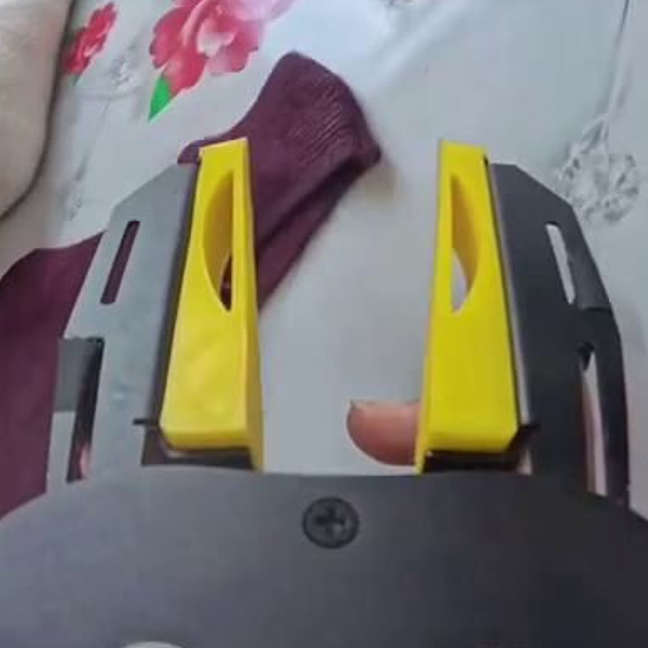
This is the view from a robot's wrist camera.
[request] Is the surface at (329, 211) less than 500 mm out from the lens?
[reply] yes
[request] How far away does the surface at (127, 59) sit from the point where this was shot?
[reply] 348 mm
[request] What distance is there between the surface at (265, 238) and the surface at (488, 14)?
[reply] 162 mm
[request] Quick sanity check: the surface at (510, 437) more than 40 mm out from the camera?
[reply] yes
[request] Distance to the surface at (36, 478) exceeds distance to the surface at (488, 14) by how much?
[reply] 159 mm
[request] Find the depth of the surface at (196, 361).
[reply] 76 mm
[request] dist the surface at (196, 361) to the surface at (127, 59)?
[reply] 388 mm
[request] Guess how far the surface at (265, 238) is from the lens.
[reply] 242 mm
